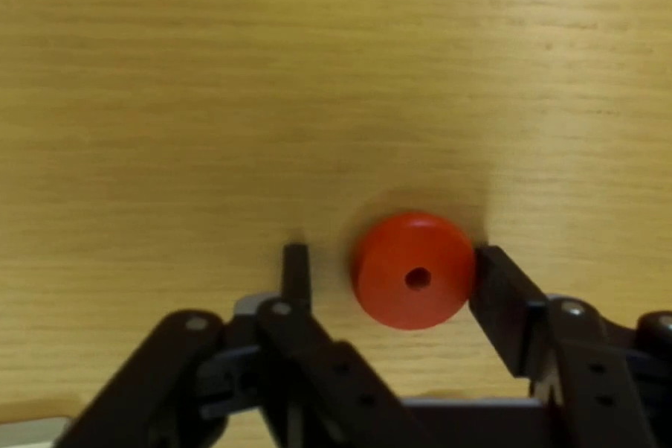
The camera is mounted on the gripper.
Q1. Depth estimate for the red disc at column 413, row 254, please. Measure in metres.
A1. That's 0.159 metres.

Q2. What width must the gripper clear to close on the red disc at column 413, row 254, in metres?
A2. Something like 0.036 metres.

